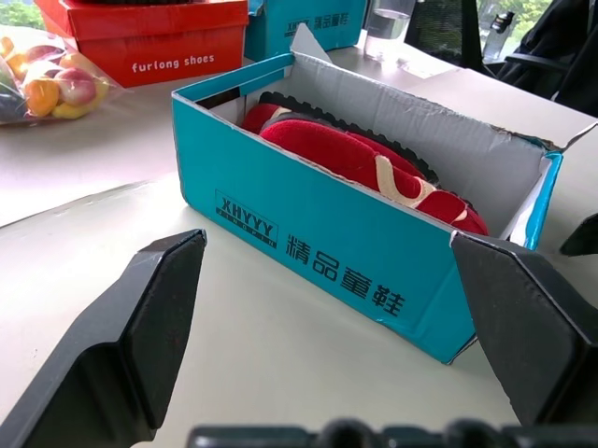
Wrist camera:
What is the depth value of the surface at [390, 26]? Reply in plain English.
Its depth is about 55.9cm.

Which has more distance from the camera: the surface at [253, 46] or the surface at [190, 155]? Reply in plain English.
Probably the surface at [253, 46].

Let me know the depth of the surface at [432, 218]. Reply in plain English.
That's 15.9cm.

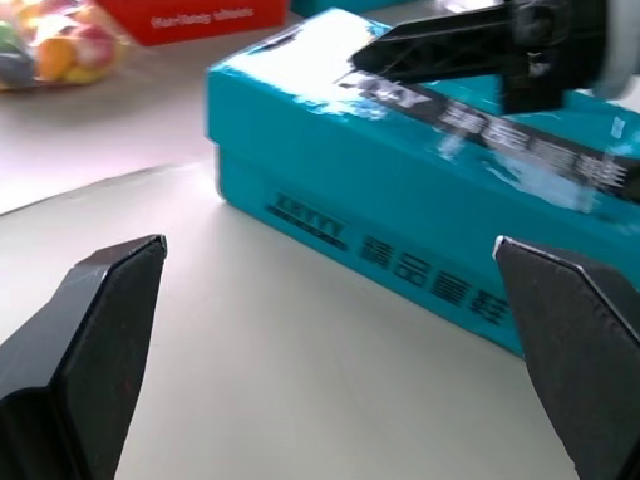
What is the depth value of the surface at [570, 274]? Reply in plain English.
Its depth is about 8.1cm.

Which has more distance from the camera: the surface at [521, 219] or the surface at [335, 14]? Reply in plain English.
Probably the surface at [335, 14].

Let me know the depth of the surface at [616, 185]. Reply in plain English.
That's 21.4cm.

